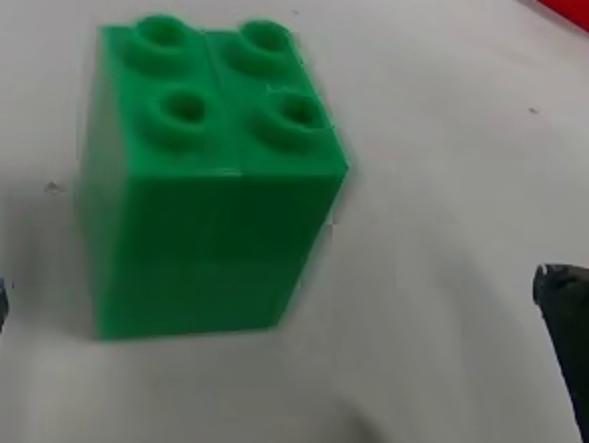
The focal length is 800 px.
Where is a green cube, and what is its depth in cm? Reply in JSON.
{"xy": [209, 177], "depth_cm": 10.3}
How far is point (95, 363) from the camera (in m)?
0.121
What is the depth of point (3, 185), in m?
0.140
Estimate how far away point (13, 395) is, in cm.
11.4
